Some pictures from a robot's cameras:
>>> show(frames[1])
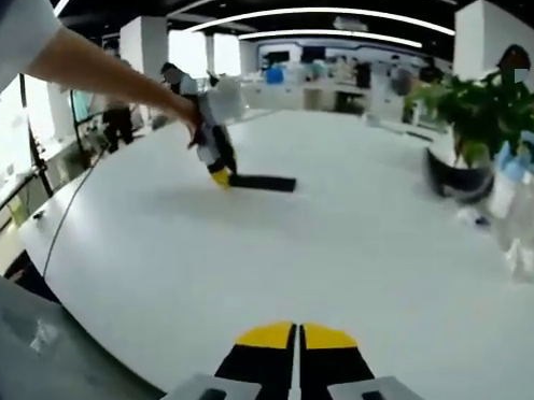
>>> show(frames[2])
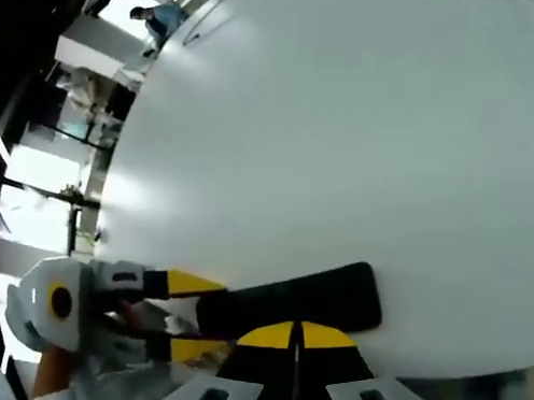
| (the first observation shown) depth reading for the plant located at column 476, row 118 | 0.3 meters |
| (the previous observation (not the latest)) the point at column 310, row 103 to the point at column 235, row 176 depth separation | 2.5 meters |
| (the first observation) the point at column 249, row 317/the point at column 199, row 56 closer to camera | the point at column 249, row 317 |
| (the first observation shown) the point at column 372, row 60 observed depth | 4.5 meters |
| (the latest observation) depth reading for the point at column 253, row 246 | 0.2 meters |
